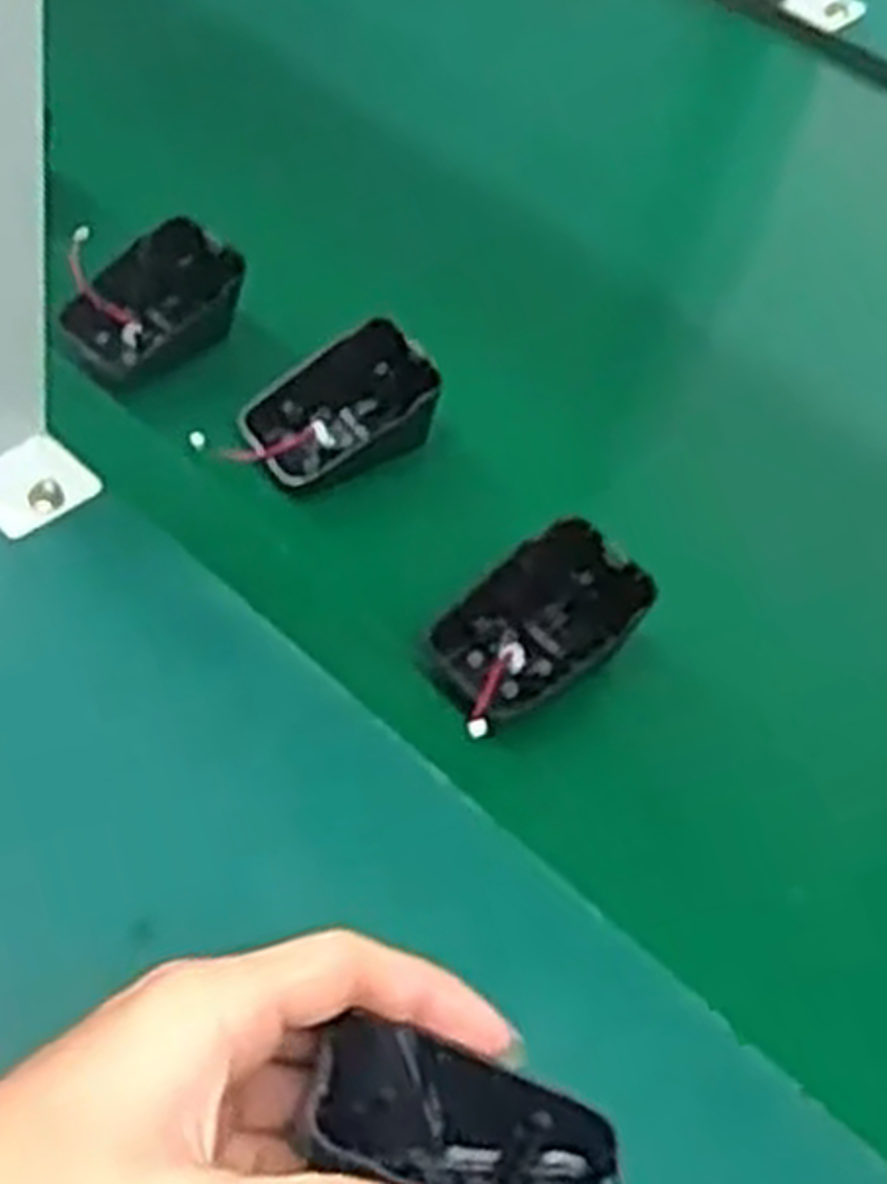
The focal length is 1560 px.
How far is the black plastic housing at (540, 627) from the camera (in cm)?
52.8
